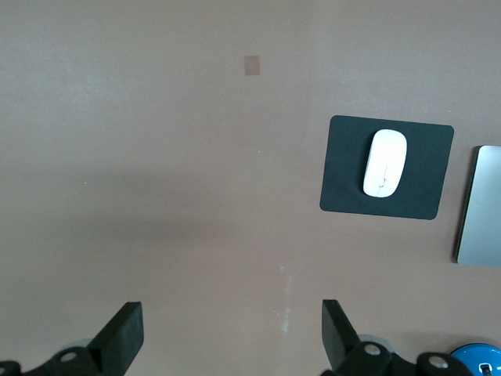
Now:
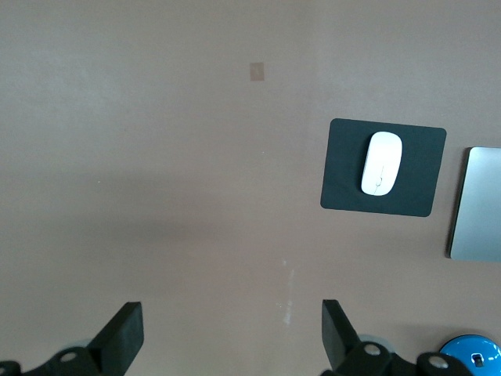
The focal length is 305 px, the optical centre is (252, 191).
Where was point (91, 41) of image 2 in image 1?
[74, 32]
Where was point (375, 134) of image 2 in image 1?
[378, 132]
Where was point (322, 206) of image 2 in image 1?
[322, 208]
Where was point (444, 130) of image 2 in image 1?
[451, 127]
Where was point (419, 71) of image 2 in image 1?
[425, 65]
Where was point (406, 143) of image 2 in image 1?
[411, 142]
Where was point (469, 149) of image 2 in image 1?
[478, 147]
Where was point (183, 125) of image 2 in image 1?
[174, 123]
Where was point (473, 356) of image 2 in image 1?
[481, 366]
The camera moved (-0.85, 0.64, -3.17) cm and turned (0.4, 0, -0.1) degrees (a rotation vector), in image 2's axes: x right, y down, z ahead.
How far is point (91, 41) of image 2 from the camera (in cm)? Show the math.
In image 1: (74, 32)
Lens distortion: small
Corrected for the turn = (74, 32) rotated by (-0.4, 0, 0.1) degrees = (75, 34)
Shift in x = 75 - 91 = -16 px
Pixels from centre = 75 - 252 = -177 px
Depth = (focal length * move right - pixels from centre * move ahead) / shift = (305 * (-0.85) - (-177) * (-3.17)) / (-16) = (-259.25 - 561.09) / (-16) = -820.34 / (-16) = 51.3 cm
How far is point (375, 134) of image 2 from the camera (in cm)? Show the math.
In image 1: (378, 132)
Lens distortion: small
Corrected for the turn = (378, 132) rotated by (-0.4, 0, 0.1) degrees = (378, 134)
Shift in x = 378 - 375 = 3 px, too small to triangulate
Depth ≈ 52.0 cm
